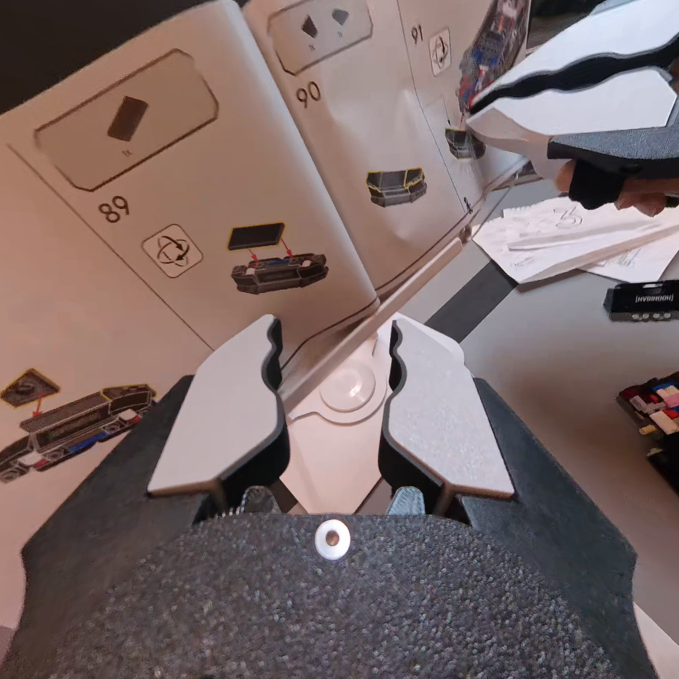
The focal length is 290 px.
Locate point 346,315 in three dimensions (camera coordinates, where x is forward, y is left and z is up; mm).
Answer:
(149, -4, 12)

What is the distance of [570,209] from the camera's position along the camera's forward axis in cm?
37.3

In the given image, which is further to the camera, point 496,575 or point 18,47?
point 18,47

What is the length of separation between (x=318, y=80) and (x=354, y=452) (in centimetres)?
26.9

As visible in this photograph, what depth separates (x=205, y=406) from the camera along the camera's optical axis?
7.9 cm

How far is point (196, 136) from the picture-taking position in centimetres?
9.2

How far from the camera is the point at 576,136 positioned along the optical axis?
13.9 cm

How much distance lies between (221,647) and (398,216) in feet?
0.541

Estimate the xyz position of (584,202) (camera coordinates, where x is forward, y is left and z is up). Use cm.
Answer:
(15.9, -13.4, 7.5)

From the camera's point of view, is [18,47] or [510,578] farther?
[18,47]

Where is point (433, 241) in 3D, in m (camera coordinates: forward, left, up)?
(0.172, -0.056, 0.058)

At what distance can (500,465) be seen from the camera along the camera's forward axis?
66mm

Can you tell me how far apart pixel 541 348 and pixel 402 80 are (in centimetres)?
27.0

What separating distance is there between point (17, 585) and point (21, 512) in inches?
1.47

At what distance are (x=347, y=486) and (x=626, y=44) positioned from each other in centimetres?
32.3

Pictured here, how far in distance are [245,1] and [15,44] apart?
0.068 m

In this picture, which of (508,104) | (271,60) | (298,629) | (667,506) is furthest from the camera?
(667,506)

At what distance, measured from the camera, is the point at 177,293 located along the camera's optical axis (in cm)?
10.9

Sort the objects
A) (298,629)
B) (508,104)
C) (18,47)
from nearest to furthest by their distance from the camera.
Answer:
(298,629), (18,47), (508,104)

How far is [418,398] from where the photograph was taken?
83 mm

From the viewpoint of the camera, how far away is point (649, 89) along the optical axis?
0.126 metres

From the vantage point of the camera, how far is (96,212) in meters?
0.087

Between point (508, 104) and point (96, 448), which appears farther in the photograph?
point (508, 104)
